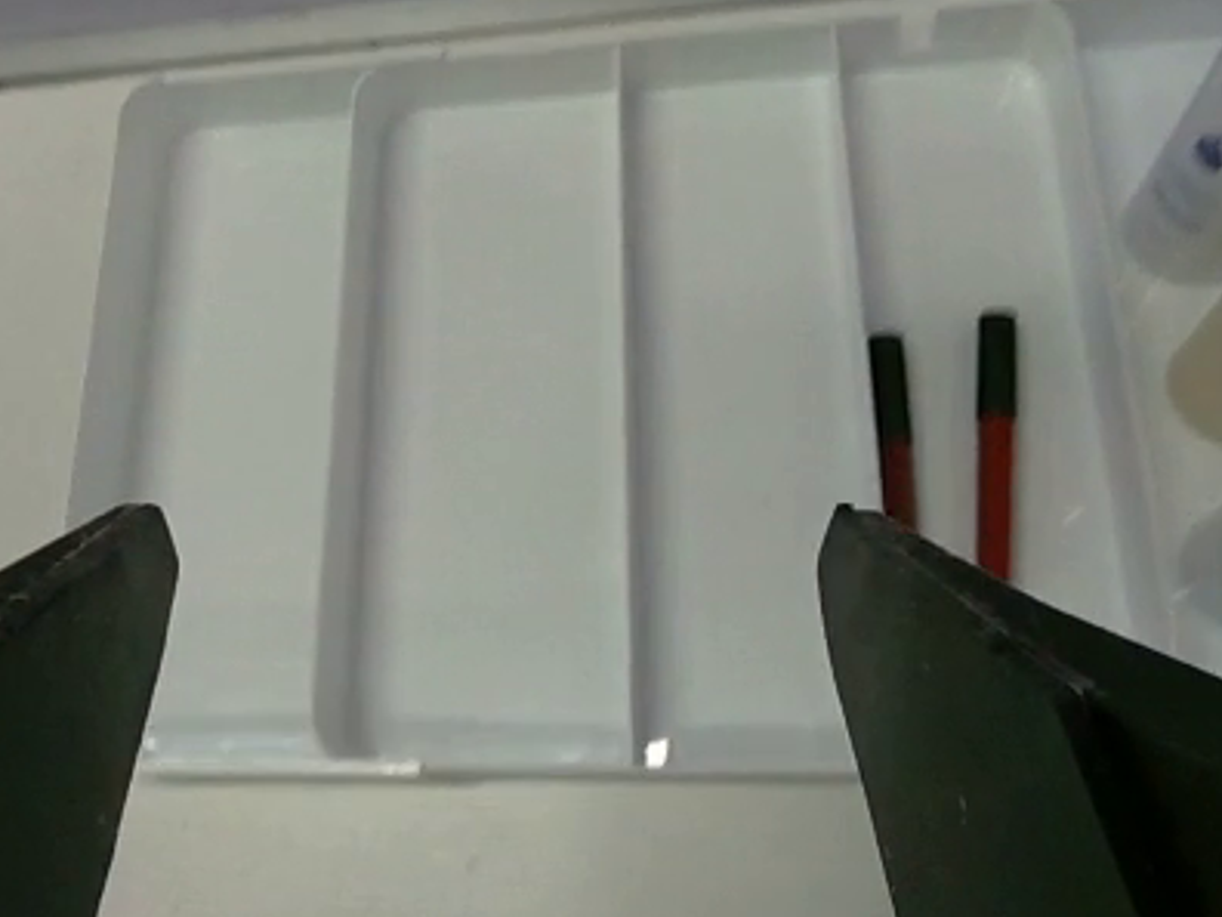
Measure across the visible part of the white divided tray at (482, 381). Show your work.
True size ≈ 27.0 cm
Edge pixels: (757, 17), (786, 773)
Size in pixels = √((786 - 757)² + (773 - 17)²) = 757 px
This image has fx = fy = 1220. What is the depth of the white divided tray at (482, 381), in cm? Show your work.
Depth = focal length × true size / size in pixels = 1220 × 27.0 / 757 = 43.5 cm
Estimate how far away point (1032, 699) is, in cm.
8.9
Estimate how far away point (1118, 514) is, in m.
0.395
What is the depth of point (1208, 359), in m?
0.375
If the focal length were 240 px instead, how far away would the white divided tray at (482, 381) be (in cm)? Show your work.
Depth = focal length × true size / size in pixels = 240 × 27.0 / 757 = 8.6 cm
